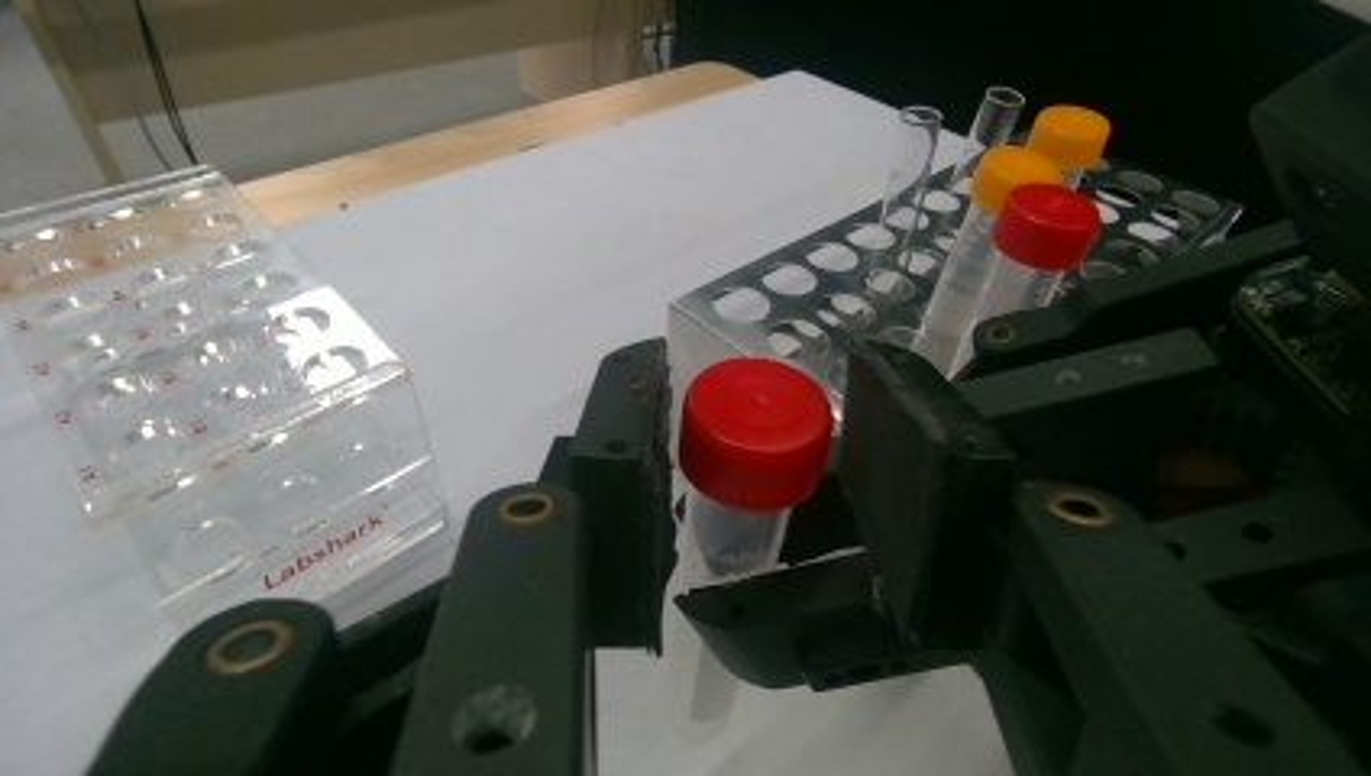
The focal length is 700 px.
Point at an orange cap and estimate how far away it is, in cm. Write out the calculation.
Position in the image: (1068, 137)
Edge pixels: (1036, 125), (1103, 147)
Apparent size = √((1103 − 1036)² + (147 − 125)²) = 71 px
Actual size ≈ 2.0 cm
Distance = focal length × actual size / apparent size = 700 × 2.0 / 71 = 19.7 cm
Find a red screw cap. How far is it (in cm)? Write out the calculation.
Position in the image: (758, 412)
Edge pixels: (746, 510), (765, 359)
Apparent size = √((765 − 746)² + (510 − 359)²) = 152 px
Actual size ≈ 2.1 cm
Distance = focal length × actual size / apparent size = 700 × 2.1 / 152 = 9.7 cm
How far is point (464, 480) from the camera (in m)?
0.259
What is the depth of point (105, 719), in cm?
19.1
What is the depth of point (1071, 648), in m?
0.054
